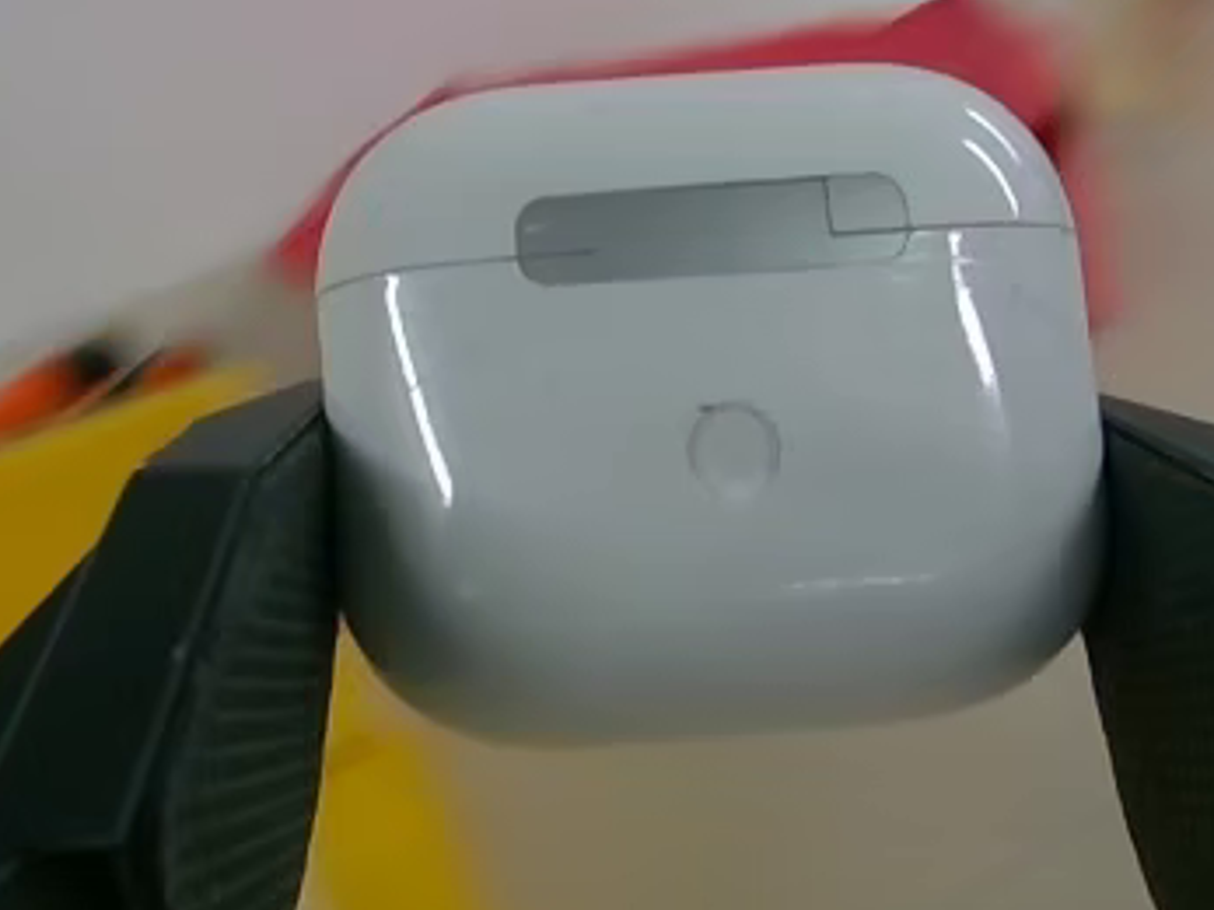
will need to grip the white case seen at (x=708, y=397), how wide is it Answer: roughly 51 mm
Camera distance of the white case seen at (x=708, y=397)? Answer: roughly 90 mm
